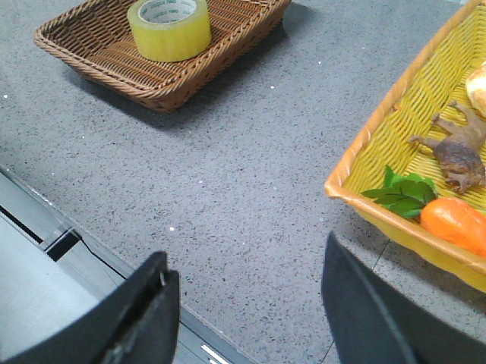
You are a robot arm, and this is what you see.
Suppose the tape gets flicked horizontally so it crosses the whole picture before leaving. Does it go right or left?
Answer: right
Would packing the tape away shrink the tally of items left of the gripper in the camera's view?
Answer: yes
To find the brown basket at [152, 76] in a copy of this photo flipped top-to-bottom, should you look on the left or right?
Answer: left
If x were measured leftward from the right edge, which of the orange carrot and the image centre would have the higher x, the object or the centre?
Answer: the centre
